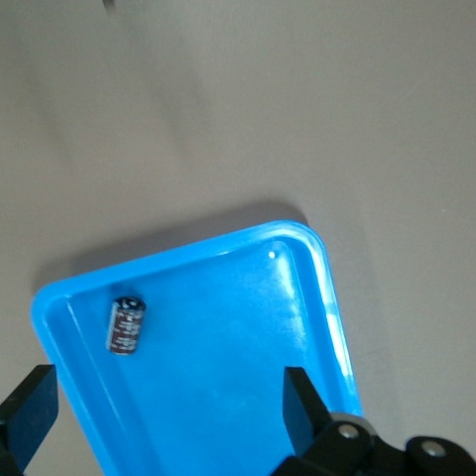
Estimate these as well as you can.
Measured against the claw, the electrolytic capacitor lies left.
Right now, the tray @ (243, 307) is twenty centimetres from the gripper tips.
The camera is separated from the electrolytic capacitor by thirty-four centimetres.
